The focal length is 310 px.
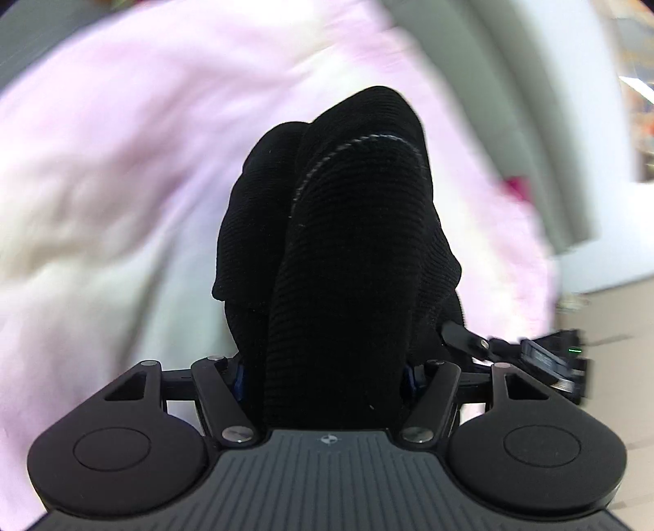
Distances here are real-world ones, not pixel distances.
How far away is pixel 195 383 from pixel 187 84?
0.23 metres

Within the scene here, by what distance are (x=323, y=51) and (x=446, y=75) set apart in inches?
32.41

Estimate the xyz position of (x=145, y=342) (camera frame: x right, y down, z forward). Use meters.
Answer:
(-0.108, 0.042, 0.154)

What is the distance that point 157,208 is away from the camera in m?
0.17

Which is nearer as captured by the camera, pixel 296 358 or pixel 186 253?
pixel 296 358

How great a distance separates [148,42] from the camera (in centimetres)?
16.7

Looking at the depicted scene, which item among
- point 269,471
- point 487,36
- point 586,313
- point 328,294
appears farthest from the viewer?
point 586,313

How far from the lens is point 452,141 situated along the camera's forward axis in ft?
2.17

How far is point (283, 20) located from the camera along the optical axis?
1.000ft

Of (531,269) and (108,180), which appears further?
(531,269)

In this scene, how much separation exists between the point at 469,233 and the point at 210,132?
1.830 feet

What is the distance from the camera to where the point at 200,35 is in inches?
8.06

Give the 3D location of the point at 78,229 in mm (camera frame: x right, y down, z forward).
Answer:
(-143, -24, 129)

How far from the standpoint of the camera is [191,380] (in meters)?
0.09

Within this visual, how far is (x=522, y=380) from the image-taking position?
0.253 ft

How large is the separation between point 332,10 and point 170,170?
1.622 ft

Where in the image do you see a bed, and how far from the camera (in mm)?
(123,172), 156 mm

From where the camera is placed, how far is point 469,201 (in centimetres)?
65.2
